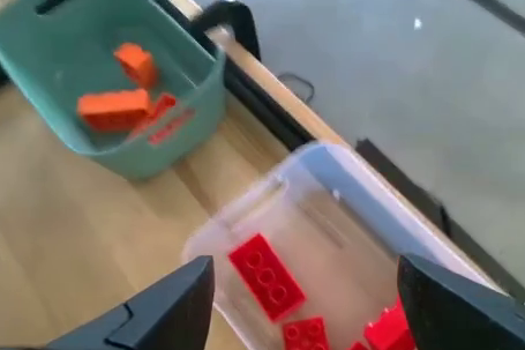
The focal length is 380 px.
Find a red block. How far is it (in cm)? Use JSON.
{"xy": [274, 287], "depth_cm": 28.1}
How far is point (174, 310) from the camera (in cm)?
7.6
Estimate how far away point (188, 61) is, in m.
0.367
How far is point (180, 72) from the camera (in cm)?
37.9
